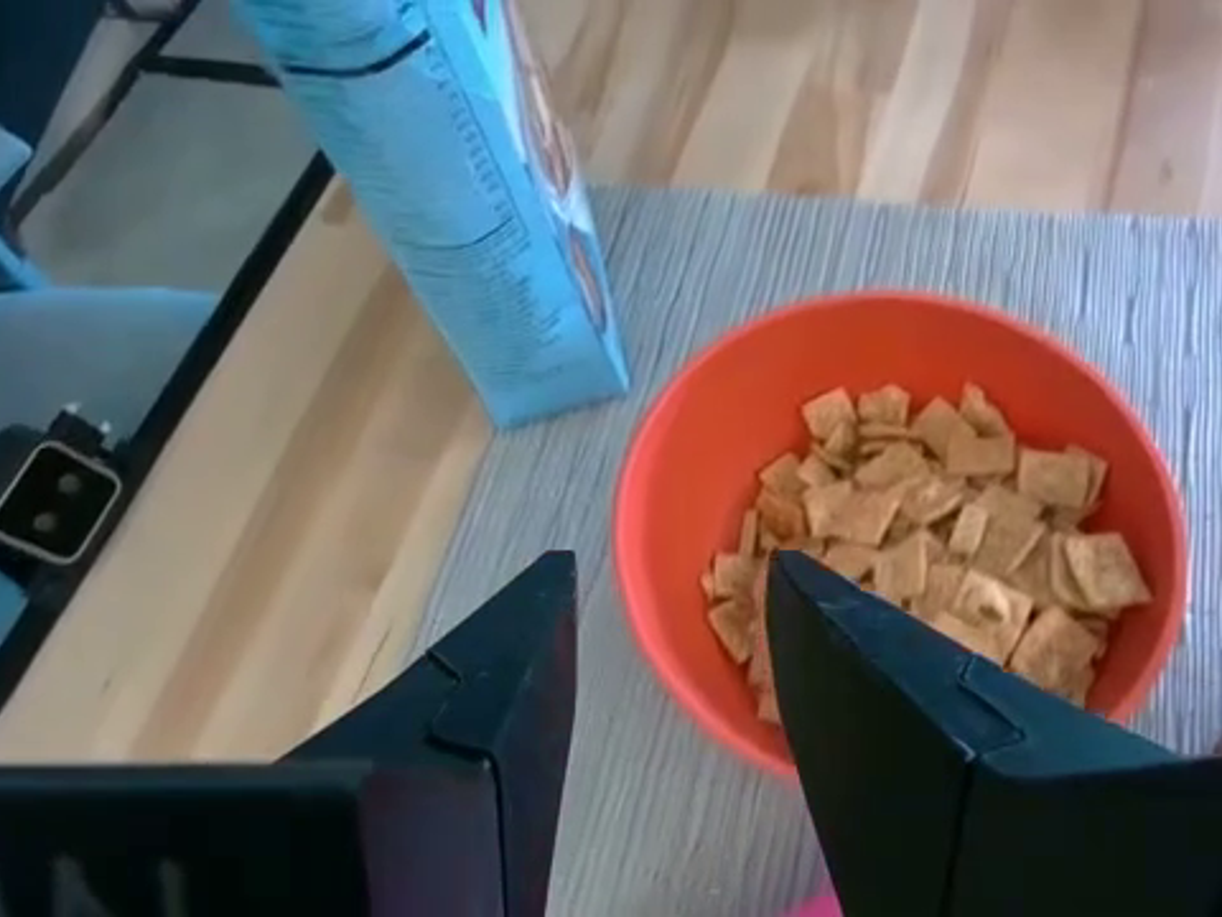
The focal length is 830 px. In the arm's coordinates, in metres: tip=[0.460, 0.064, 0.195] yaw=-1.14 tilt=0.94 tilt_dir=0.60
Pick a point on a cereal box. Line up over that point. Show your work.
Cereal box: at (459, 189)
Spot straight below the gripper: (775, 822)
Offset right in the image ≈ -0.060 m
Offset up in the image ≈ 0.135 m
Image right, in the arm's axes = (cos(yaw), sin(yaw)) = (cos(-1.14), sin(-1.14)) = (0.418, -0.909)
Image up, in the arm's axes = (-sin(yaw), cos(yaw)) = (0.909, 0.418)
Move = offset right * image right + offset up * image up = -0.060 * (0.418, -0.909) + 0.135 * (0.909, 0.418) = (0.098, 0.111) m
Target = tip + move = (0.460, 0.064) + (0.098, 0.111) = (0.558, 0.175) m
Distance to move = sqrt(0.098^2 + 0.111^2) = 0.148 m
Lined up before moving (within 0.02 m)? 0.148 >= 0.02, so no
